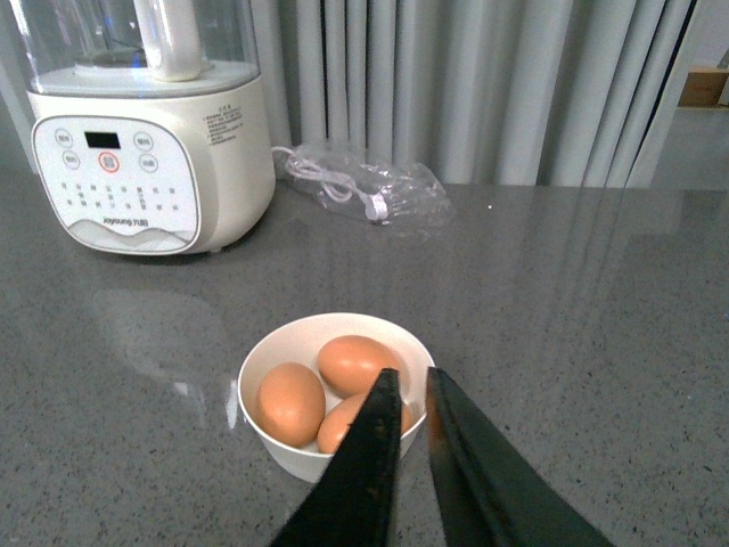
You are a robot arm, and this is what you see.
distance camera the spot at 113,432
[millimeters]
About 290 millimeters
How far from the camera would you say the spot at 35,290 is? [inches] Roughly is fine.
About 17 inches
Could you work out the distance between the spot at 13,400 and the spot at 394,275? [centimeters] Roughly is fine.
About 32 centimeters
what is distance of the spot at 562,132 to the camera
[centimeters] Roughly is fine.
About 66 centimeters
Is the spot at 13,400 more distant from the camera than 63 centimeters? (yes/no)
No
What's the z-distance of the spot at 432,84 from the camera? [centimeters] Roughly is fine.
About 63 centimeters
